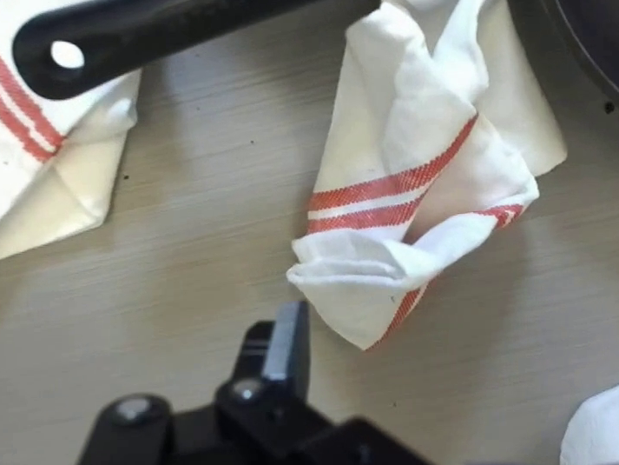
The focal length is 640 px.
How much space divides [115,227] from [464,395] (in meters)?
0.250

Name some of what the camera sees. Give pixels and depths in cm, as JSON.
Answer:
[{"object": "small red-striped towel", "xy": [404, 148], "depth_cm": 27.2}]

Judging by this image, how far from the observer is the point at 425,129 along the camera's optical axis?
0.263 metres

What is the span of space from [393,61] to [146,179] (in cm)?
16.4

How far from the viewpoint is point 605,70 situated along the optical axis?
26.3 cm

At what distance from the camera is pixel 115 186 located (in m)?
0.362

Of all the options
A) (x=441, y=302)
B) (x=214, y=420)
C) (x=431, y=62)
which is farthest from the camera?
(x=441, y=302)

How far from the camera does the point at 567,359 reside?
409mm

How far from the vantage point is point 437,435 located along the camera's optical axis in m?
0.446

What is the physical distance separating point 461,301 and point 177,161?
18.8 cm

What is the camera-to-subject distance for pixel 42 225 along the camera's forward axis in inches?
14.31

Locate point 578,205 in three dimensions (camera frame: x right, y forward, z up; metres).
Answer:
(0.154, 0.354, 0.016)

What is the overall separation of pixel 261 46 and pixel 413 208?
0.114 m

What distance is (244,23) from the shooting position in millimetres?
245

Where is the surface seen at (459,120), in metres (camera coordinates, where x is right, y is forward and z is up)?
(0.061, 0.258, 0.046)

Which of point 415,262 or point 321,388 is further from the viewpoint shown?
point 321,388

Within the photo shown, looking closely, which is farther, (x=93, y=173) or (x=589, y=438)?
(x=589, y=438)

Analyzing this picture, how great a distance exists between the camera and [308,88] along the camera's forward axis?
0.330m
